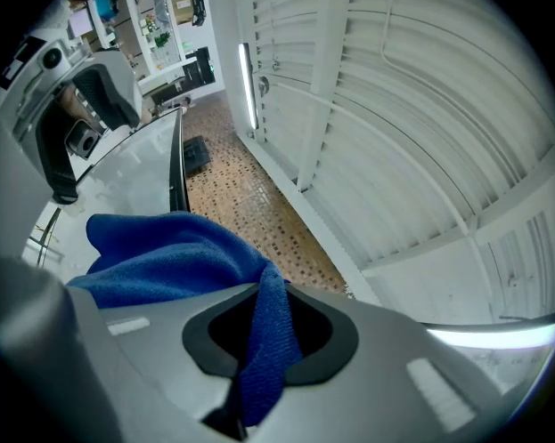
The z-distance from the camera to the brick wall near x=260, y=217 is 1764 millimeters.
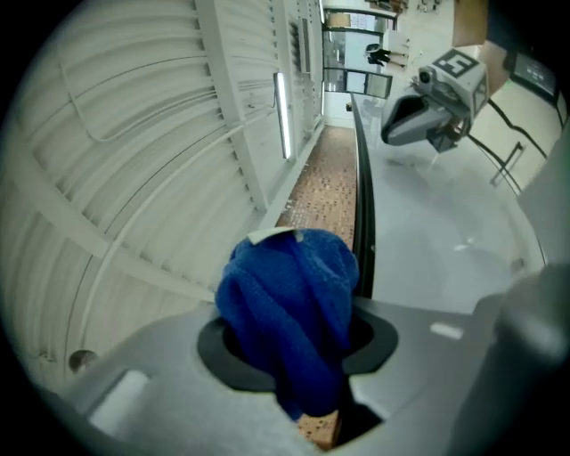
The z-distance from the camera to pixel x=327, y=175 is 2598 millimeters.
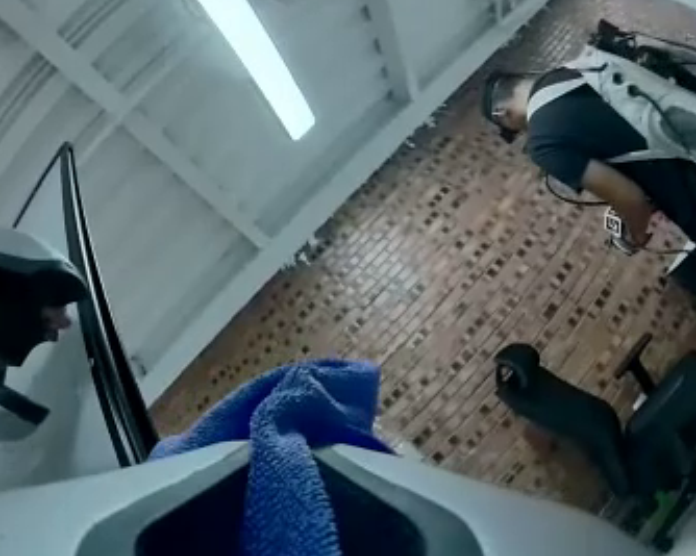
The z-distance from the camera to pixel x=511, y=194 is 1783 millimeters.
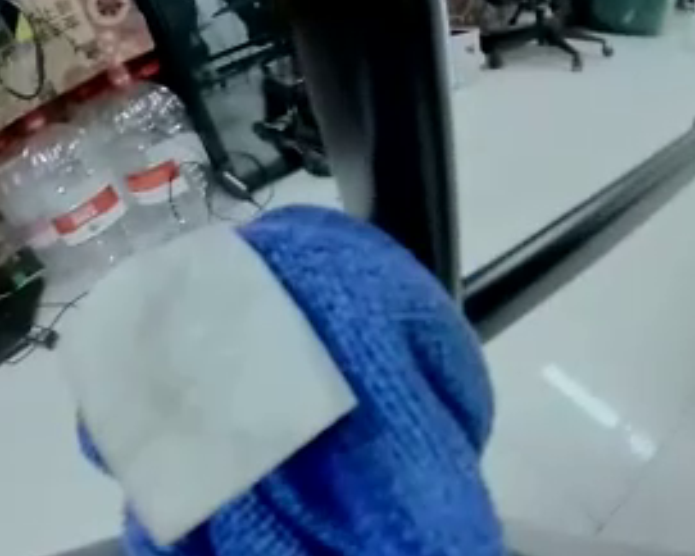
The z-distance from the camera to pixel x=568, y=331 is 571 millimeters.
